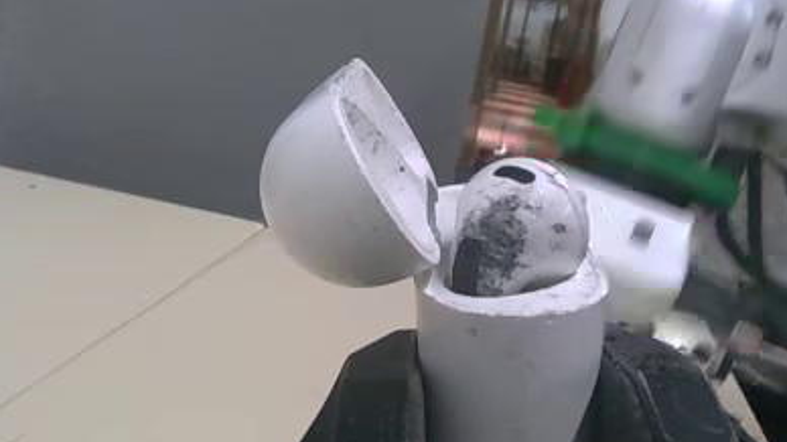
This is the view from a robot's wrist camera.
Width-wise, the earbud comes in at 14 mm.
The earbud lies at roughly 80 mm from the camera.
